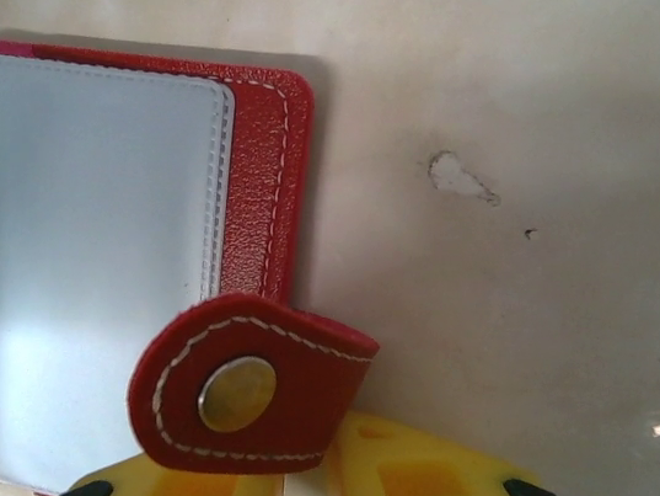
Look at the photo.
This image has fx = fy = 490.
how far forward along the approach axis is the small red leather-like folding wallet at (110, 191) relative to the finger tips
(in cm) Answer in a sentence. -> In the pointing direction, the distance still to close between the jaws and the small red leather-like folding wallet at (110, 191) is 1.5 centimetres.
How far up or down in the gripper frame must the TCP shift to be aligned with the small red leather-like folding wallet at (110, 191), in cm? Answer in a sentence. -> In the end effector's frame, the small red leather-like folding wallet at (110, 191)'s up/down displacement from the approach line is 4.3 centimetres up.
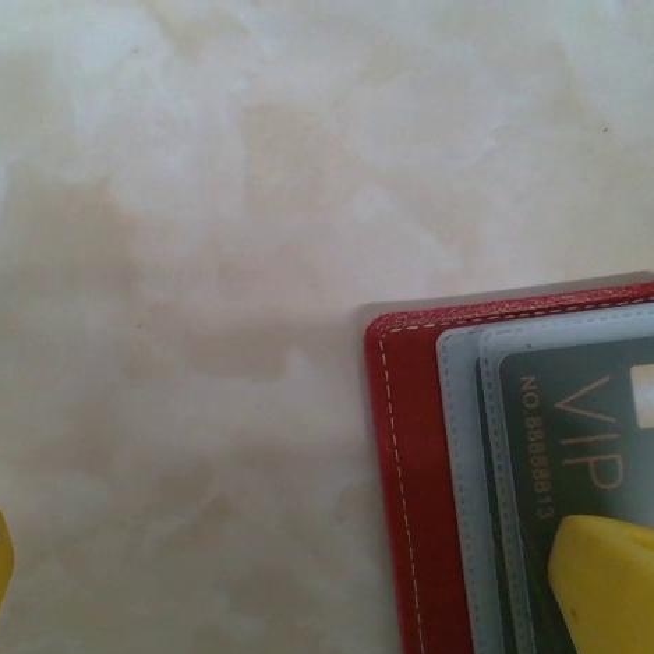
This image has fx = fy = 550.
how far forward along the approach axis is the red card holder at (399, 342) relative to the finger tips
(in cm) Answer in a sentence. -> In the pointing direction, the distance still to close between the jaws and the red card holder is 2.1 centimetres.
How far up or down in the gripper frame must the TCP shift to be aligned with the red card holder, in cm? Answer in a sentence. -> In the end effector's frame, the red card holder's up/down displacement from the approach line is 2.7 centimetres up.
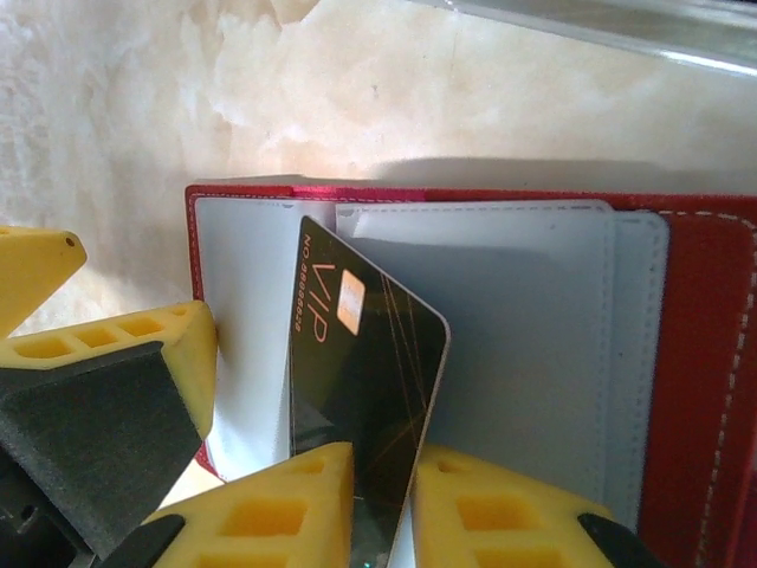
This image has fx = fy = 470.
how far forward along the approach axis is the thin credit card relative to the finger tips
(in cm) Answer in a sentence. -> In the pointing direction, the distance still to close between the jaws and the thin credit card is 0.7 centimetres.
How far up or down in the gripper frame must the TCP shift to be aligned with the red card holder at (703, 420), in cm? Answer in a sentence. -> In the end effector's frame, the red card holder at (703, 420)'s up/down displacement from the approach line is 2.3 centimetres up.
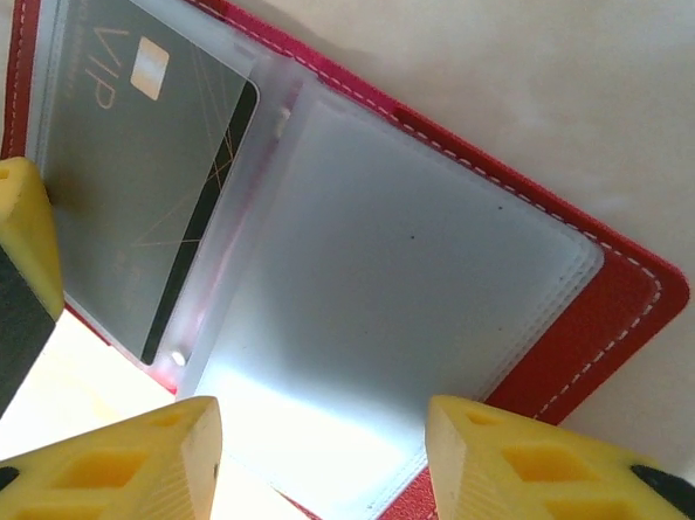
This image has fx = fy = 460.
how far forward along the approach axis is the card holder at (379, 269) relative to the finger tips
(in cm) Answer in a sentence. -> In the pointing direction, the distance still to close between the jaws and the card holder at (379, 269) is 1.5 centimetres.
How far up or down in the gripper frame must the TCP shift to be aligned with the card holder at (379, 269), in cm? Answer in a sentence. -> In the end effector's frame, the card holder at (379, 269)'s up/down displacement from the approach line is 2.6 centimetres up.
